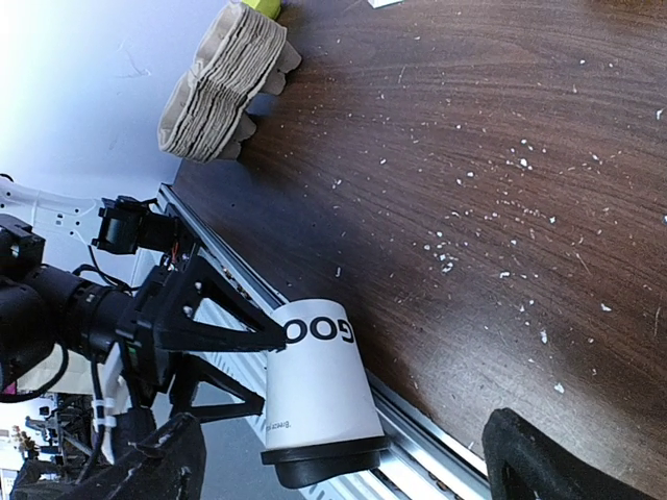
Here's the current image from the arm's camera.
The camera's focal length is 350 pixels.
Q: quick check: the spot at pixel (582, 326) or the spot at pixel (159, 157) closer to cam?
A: the spot at pixel (582, 326)
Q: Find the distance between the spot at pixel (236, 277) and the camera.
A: 41.6 cm
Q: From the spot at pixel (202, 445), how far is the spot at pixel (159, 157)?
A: 74.0 cm
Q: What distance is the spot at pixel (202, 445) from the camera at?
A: 9.1 cm
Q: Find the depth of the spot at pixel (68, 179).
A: 58.4 cm
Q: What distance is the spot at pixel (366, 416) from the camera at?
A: 20.6 cm
